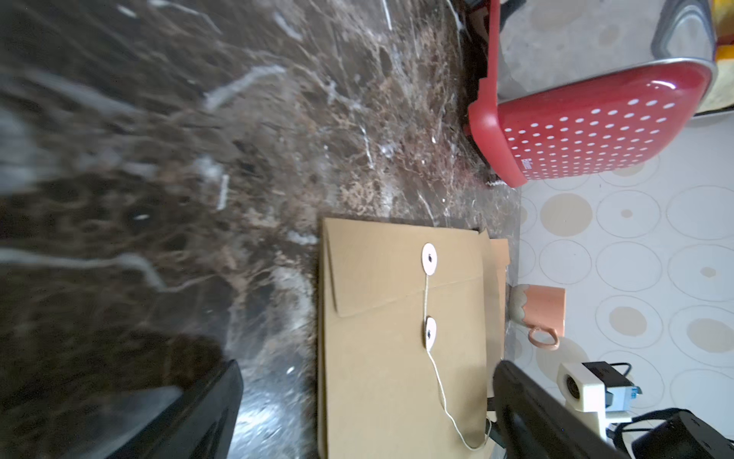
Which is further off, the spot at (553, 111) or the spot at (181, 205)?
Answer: spot at (553, 111)
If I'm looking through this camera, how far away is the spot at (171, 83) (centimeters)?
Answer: 8.3
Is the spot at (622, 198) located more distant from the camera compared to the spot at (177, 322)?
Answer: yes
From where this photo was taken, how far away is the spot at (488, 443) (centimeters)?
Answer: 32.9
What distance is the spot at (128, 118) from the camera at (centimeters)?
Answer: 7.5
